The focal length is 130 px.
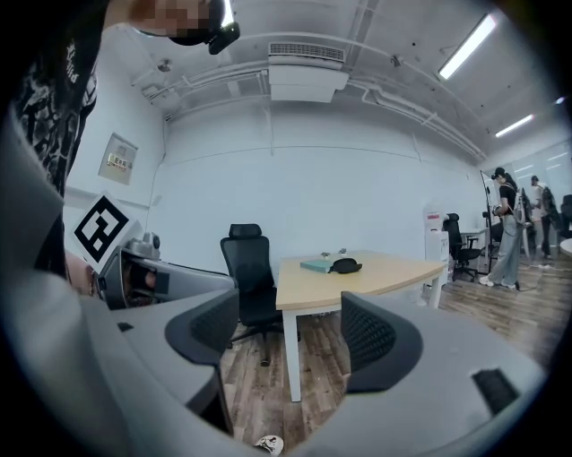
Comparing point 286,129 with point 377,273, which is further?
point 286,129

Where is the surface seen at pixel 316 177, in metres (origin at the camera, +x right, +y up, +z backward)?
(0.387, 0.634, -1.597)

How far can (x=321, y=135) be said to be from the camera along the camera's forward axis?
1.637 metres

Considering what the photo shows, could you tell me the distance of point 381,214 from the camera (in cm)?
158.1

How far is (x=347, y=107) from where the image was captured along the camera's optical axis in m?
1.677

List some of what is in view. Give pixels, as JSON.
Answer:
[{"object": "white table leg", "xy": [290, 357]}]

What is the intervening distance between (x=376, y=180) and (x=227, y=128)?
7.463ft

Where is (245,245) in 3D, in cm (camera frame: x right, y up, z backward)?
(-42.9, -18.5, -138.0)

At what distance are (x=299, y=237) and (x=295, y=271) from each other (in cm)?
70.5

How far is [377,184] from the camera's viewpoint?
160.4cm

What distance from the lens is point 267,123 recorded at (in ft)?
5.346

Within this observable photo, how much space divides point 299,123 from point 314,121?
23.8cm

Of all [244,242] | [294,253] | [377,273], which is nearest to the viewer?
[377,273]

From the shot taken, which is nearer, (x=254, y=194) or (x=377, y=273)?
(x=377, y=273)

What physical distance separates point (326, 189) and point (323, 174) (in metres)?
0.208

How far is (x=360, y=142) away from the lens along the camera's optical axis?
164.2 centimetres

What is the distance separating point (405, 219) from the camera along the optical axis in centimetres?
158.4

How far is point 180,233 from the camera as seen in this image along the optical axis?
153.9 centimetres
